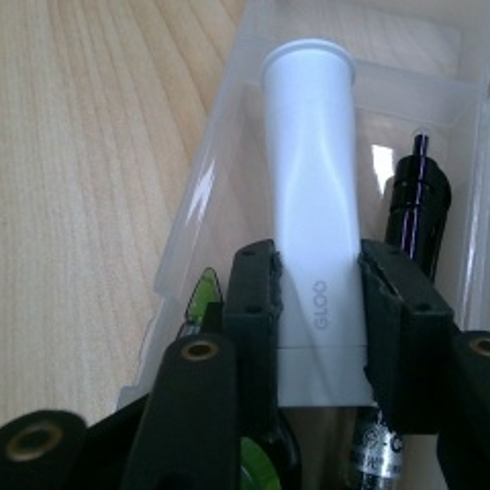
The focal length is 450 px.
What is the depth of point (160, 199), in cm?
12.8
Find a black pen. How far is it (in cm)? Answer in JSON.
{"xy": [417, 205], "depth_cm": 11.9}
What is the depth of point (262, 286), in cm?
7.6
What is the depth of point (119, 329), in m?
0.12
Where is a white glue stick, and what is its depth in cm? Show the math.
Pixel: (313, 192)
Opposite edges: (307, 39), (325, 404)
Size in pixels = sqrt((325 - 307)^2 + (404 - 39)^2) = 365 px
Actual size ≈ 7.5 cm
Distance from the camera = focal length * actual size / size in pixels = 450 * 7.5 / 365 = 9.2 cm
